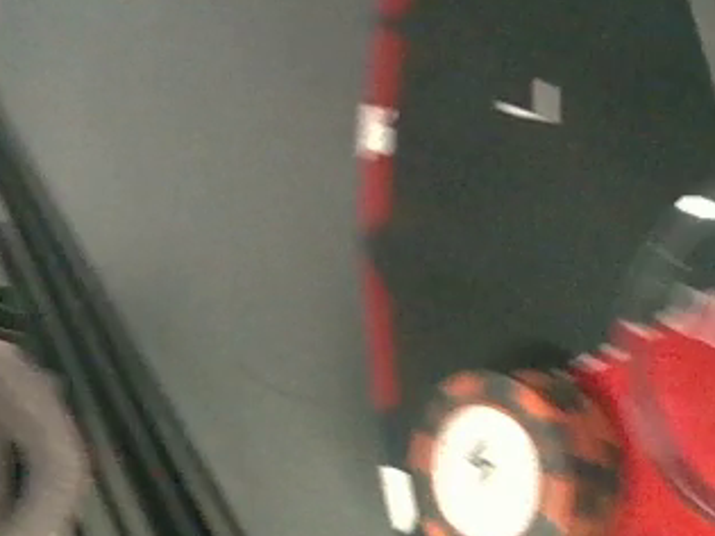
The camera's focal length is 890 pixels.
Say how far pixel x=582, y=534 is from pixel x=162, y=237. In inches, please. 8.8 in
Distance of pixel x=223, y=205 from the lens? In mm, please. 306 mm
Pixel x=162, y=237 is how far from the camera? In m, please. 0.342 m
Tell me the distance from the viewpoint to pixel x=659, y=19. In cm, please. 17.4 cm
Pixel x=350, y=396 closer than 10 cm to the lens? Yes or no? No
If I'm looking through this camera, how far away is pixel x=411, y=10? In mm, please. 236 mm
